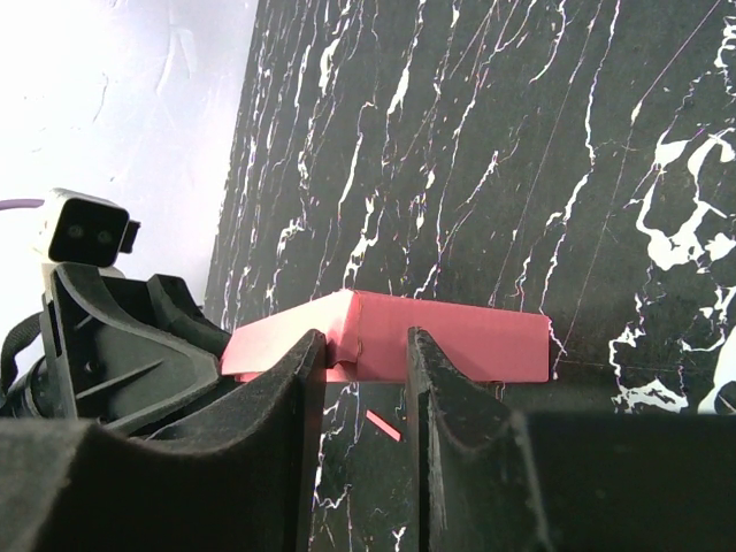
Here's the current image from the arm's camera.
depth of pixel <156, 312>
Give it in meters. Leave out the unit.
0.312
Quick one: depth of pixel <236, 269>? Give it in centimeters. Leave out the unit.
56.8
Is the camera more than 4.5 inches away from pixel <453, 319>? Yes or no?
Yes
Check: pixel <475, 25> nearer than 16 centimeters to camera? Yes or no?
No
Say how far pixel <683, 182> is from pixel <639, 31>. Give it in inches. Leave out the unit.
2.2
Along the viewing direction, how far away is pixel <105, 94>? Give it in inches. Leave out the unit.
23.0
